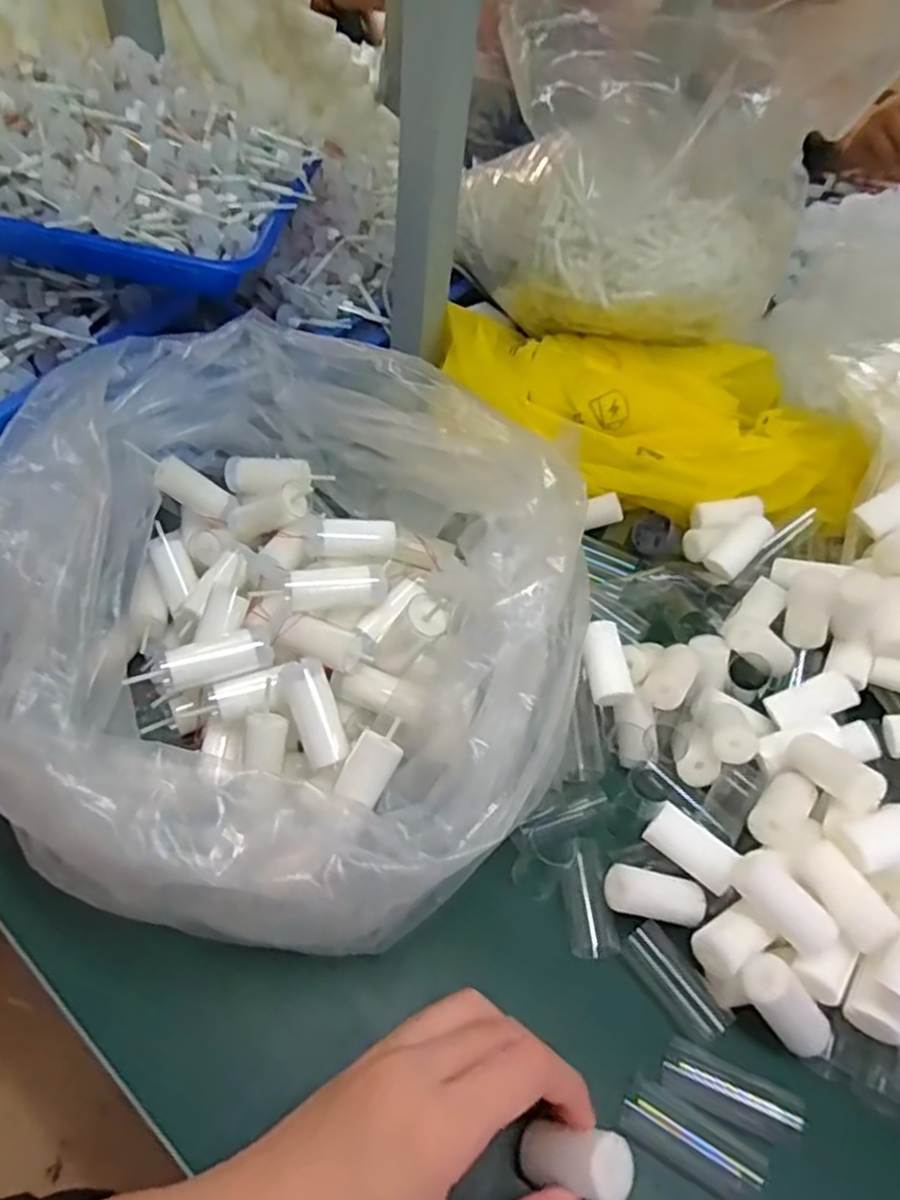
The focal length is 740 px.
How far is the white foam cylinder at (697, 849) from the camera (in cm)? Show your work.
Opposite edges: (650, 820), (732, 884)
Real span ≈ 4.7 cm
Span in pixels = sqrt((732 - 650)^2 + (884 - 820)^2) = 104 px
Distance from the camera = focal length * real span / span in pixels = 740 * 4.7 / 104 = 33.4 cm
